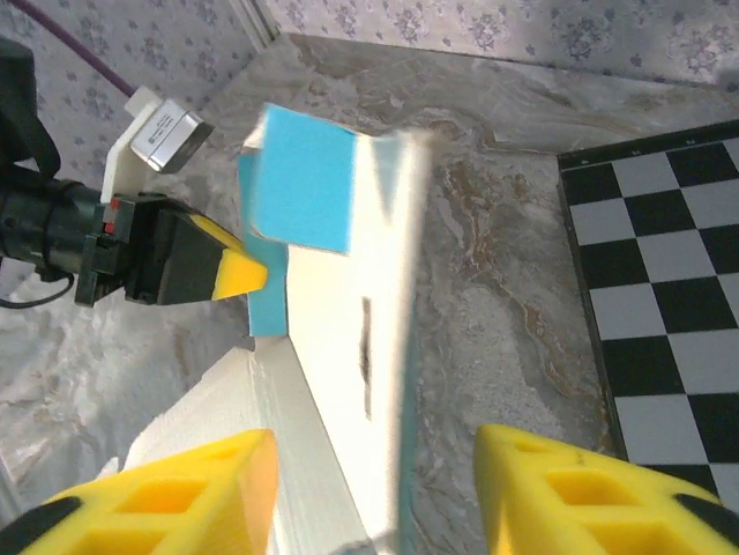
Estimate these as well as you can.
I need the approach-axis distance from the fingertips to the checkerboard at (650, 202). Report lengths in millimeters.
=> 266 millimeters in the pointing direction.
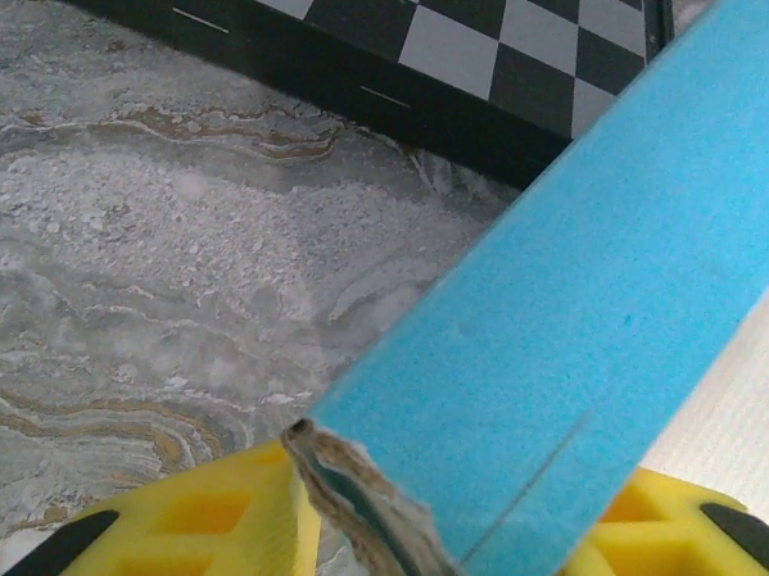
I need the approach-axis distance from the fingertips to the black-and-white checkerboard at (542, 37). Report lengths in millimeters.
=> 193 millimeters in the pointing direction.
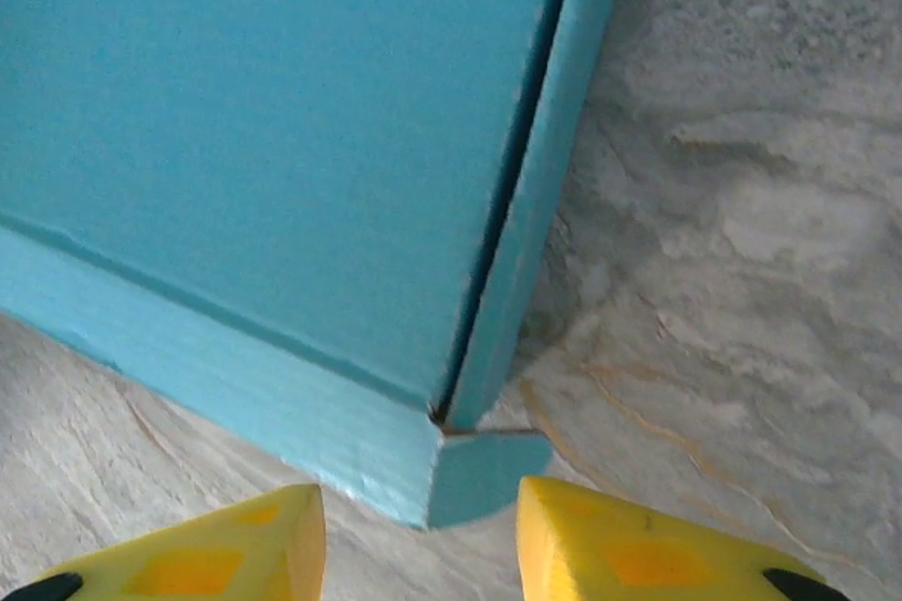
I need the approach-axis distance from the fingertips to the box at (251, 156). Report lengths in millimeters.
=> 38 millimeters in the pointing direction.
